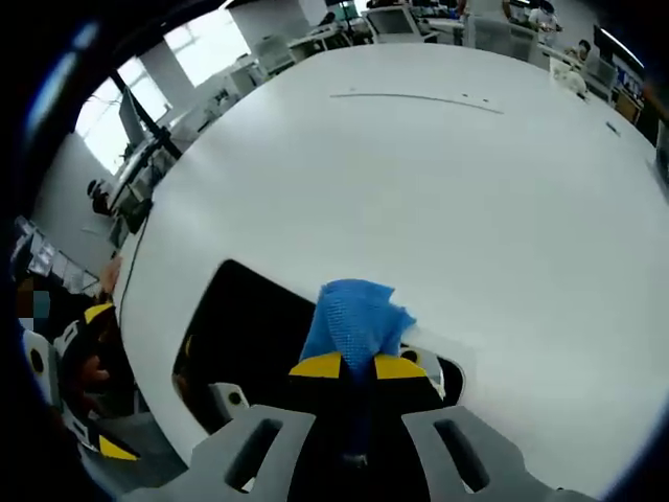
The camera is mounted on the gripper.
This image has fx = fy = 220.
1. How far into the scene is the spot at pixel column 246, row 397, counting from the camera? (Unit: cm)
13
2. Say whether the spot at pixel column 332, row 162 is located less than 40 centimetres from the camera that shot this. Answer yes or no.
Yes
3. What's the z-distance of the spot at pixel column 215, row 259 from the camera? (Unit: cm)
21
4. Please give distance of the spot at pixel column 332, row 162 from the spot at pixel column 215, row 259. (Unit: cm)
16
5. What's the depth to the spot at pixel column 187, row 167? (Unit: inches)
15
